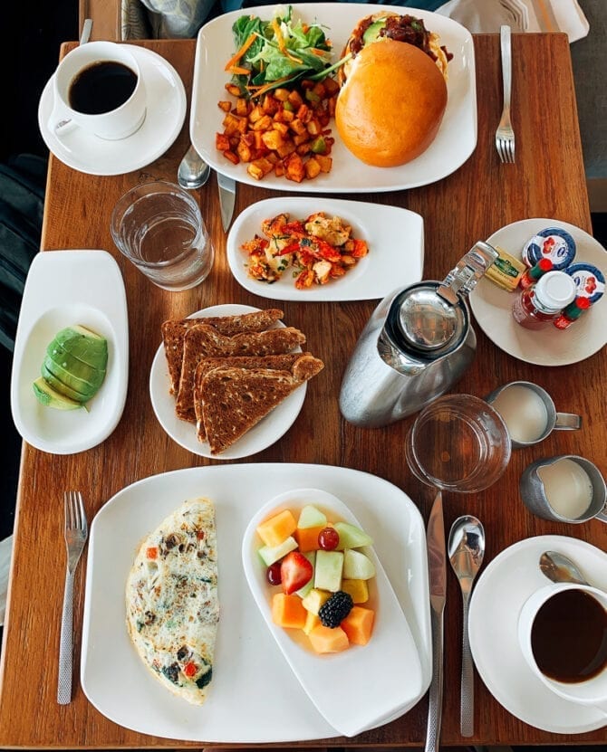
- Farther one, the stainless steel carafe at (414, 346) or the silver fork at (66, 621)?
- the silver fork
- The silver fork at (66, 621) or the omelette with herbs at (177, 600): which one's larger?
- the silver fork
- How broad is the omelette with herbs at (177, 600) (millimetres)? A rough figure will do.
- 86 mm
